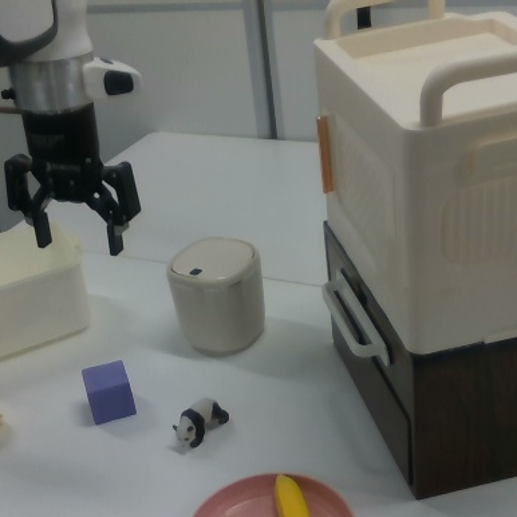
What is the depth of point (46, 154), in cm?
84.0
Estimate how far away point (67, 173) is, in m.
0.88
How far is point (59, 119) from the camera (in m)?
0.82
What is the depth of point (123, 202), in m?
0.87
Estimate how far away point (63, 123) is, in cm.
82.5
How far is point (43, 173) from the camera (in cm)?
88.4
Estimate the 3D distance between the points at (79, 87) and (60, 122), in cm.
4.0
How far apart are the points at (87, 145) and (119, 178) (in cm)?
4.7
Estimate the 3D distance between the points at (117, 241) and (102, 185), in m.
0.06
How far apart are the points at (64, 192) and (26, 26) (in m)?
0.20
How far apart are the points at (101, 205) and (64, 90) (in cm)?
12.8
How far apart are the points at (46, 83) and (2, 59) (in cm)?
7.6
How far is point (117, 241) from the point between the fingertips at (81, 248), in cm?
5.4
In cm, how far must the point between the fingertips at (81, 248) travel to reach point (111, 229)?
5.9
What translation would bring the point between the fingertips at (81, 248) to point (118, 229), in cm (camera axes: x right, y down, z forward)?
4.9, -1.7, -3.7
